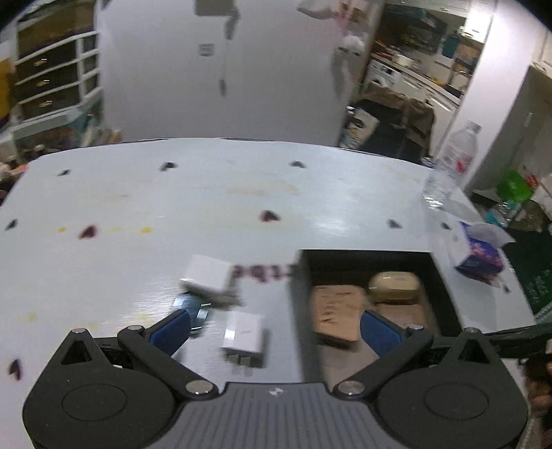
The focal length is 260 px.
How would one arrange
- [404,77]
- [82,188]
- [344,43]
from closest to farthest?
[82,188] < [344,43] < [404,77]

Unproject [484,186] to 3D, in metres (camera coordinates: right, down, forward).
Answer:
(1.504, -0.474, 1.350)

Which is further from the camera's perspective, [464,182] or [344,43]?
[464,182]

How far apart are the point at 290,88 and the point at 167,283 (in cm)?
99.5

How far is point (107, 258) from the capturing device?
0.298 metres

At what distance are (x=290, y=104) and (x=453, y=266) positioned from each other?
3.077 ft

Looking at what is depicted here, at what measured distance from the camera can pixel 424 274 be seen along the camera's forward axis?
0.316 metres

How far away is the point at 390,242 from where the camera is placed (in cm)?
40.5

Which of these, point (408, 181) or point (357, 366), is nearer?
point (357, 366)

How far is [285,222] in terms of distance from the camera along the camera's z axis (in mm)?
392

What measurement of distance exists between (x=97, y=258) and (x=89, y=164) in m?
0.264

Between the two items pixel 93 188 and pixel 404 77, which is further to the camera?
pixel 404 77

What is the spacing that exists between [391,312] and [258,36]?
3.387 ft

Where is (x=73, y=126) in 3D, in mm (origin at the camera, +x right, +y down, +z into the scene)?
(-717, -448, 622)

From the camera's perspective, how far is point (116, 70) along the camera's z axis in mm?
709

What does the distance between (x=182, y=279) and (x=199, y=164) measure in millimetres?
265

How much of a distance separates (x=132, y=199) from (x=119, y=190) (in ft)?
0.127

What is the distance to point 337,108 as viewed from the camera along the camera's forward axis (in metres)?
1.035

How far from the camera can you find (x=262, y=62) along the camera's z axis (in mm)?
828

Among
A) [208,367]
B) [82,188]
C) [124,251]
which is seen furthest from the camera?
[82,188]

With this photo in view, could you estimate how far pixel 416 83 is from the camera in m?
1.692

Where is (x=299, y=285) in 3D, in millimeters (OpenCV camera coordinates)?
(25, 35, 271)

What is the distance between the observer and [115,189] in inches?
14.88
